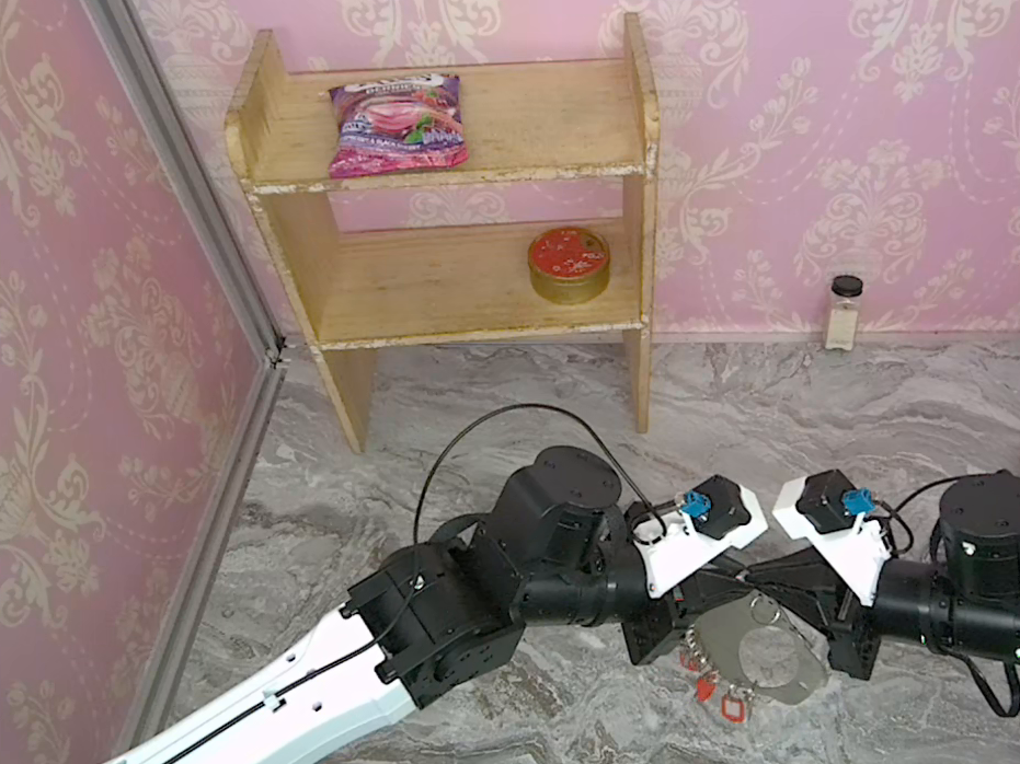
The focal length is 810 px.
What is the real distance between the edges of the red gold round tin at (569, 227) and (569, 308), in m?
0.105
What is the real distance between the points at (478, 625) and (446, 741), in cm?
46.0
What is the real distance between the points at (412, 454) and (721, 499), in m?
0.674
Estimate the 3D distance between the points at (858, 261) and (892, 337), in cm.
16.0
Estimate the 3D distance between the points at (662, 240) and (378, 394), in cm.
46.1
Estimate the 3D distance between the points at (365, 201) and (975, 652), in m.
0.915
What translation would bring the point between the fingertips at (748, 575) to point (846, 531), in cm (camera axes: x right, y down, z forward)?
4.4, -5.0, -11.1
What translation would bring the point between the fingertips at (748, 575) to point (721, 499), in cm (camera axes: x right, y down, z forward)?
-3.6, -7.0, -11.5
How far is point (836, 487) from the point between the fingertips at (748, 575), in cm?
14.0
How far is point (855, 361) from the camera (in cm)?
121.1
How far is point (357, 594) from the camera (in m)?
0.475
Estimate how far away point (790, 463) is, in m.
1.090
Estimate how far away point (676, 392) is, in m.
1.173
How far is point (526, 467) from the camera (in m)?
0.486
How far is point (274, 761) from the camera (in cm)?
43.3
